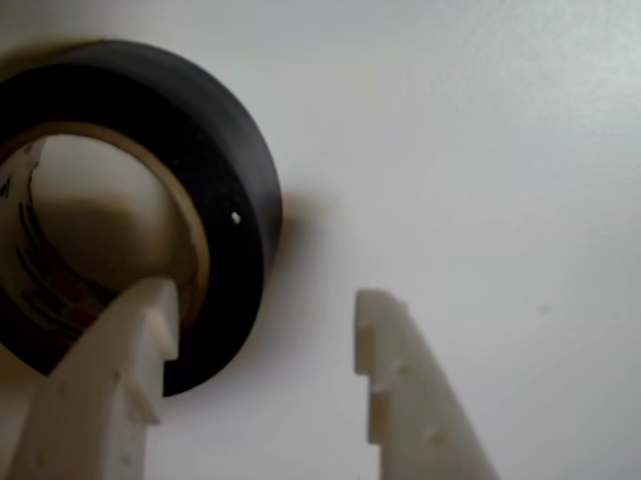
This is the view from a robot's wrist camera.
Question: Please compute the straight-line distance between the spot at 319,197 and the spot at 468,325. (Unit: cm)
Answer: 11.0 cm

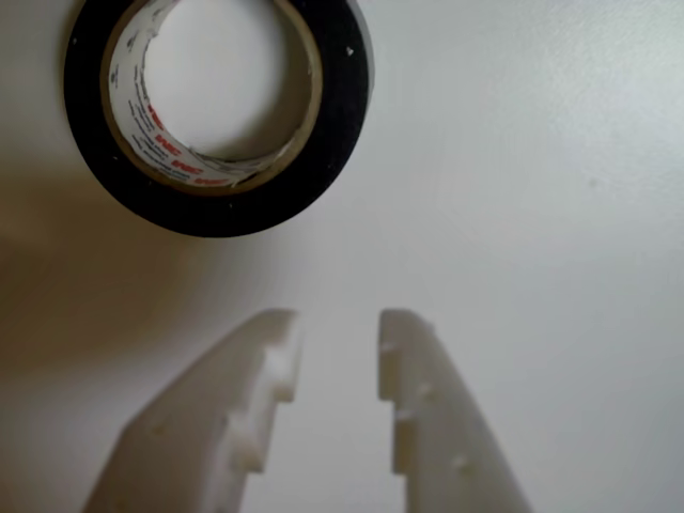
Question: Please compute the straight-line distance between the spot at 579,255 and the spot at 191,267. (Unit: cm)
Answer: 21.8 cm

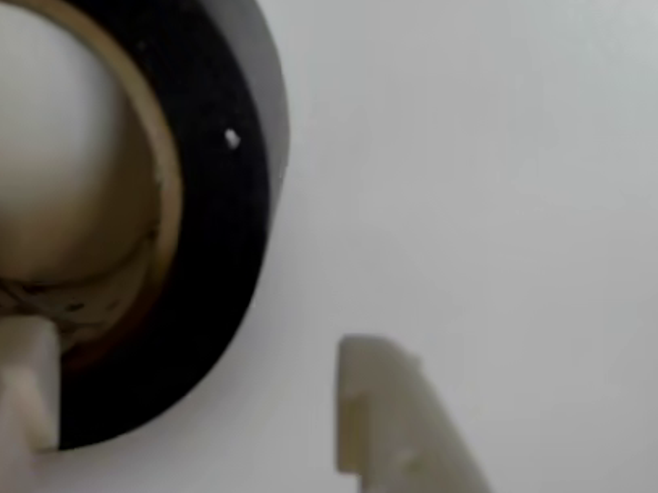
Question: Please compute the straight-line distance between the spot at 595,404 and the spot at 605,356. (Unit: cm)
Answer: 1.8 cm

